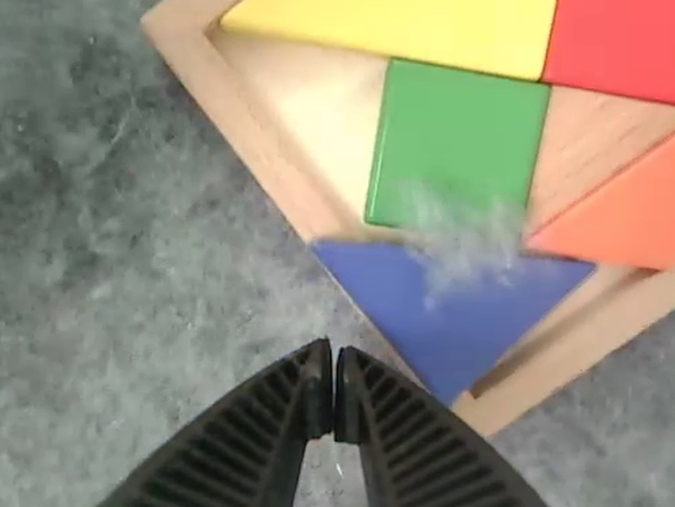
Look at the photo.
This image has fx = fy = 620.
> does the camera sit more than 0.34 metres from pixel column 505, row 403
No.
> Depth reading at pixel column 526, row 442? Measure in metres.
0.157 metres.
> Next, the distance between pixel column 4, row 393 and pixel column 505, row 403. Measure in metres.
0.120 metres.
